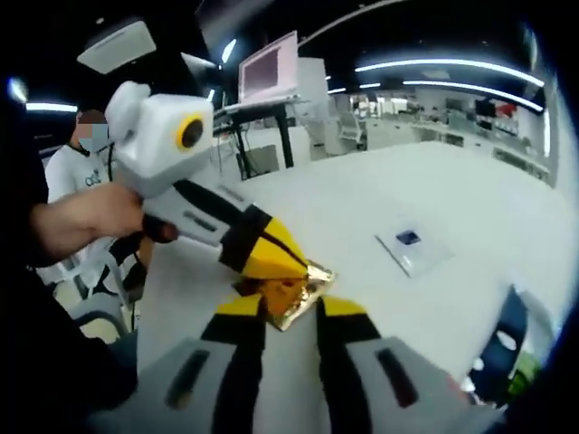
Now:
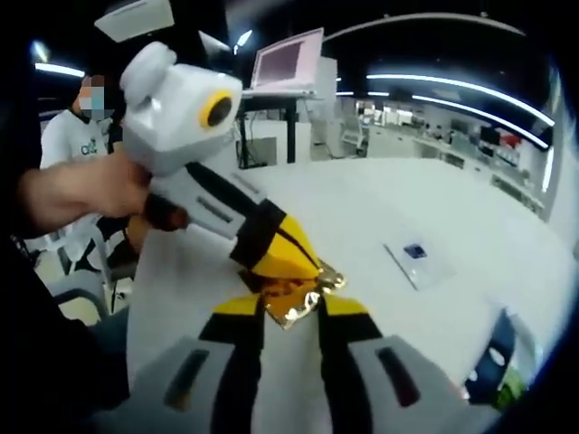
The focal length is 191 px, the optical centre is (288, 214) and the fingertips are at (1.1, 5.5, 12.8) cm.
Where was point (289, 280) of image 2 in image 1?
[279, 280]
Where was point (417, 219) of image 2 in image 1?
[411, 205]
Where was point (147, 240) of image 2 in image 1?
[153, 254]
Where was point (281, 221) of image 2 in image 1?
[266, 225]
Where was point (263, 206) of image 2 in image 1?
[250, 213]
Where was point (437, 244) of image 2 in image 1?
[433, 228]
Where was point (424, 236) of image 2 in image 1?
[418, 221]
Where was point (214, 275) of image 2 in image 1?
[213, 280]
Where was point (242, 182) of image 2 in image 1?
[228, 192]
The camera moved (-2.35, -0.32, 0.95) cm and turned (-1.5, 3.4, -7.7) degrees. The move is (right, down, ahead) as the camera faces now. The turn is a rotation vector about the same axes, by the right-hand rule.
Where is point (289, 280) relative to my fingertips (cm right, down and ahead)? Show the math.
In image 1: (279, 280)
Lens distortion: small
Without the rotation = (279, 280) rotated by (1.5, -3.4, 7.7) degrees = (259, 272)
Shift in x = 259 − 289 = -30 px
Pixels from centre = 259 − 288 = -29 px
Depth = (focal length × move right − pixels from centre × move ahead) / shift = (191 × (-2.35) − (-29) × 0.95) / (-30) = (-448.85 − (-27.55)) / (-30) = -421.3 / (-30) = 14.0 cm
Right of the camera = (x − centre x) × depth / focal length = (289 − 288) × 14.0 / 191 = 0.1 cm
Down from the camera = (y − centre y) × depth / focal length = (280 − 214) × 14.0 / 191 = 4.8 cm
Offset = (right, down, depth) − fingertips = (0.1, 4.8, 14.0) − (1.1, 5.5, 12.8) = (-1.0, -0.7, 1.2) cm
If I closed now, would that point be between the fingertips? maybe
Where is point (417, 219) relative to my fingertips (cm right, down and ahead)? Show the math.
In image 1: (411, 205)
Lens distortion: too large to triangulate
Depth by eye ≈ 22.4 cm
Right of the camera ≈ 18.1 cm
Down from the camera ≈ 0.6 cm
Offset = (right, down, depth) − fingertips = (18.1, 0.6, 22.4) − (1.1, 5.5, 12.8) = (17.0, -4.9, 9.6) cm
If I closed now, would that point be between the fingertips? no
